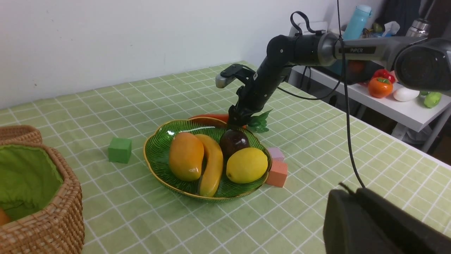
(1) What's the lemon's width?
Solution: The lemon: about 3 in.
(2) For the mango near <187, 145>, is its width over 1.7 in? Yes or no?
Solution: Yes
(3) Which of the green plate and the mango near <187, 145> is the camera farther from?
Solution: The green plate is the more distant one.
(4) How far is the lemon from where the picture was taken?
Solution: It's about 23 in away.
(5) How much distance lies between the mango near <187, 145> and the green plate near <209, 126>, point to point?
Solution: 5 in
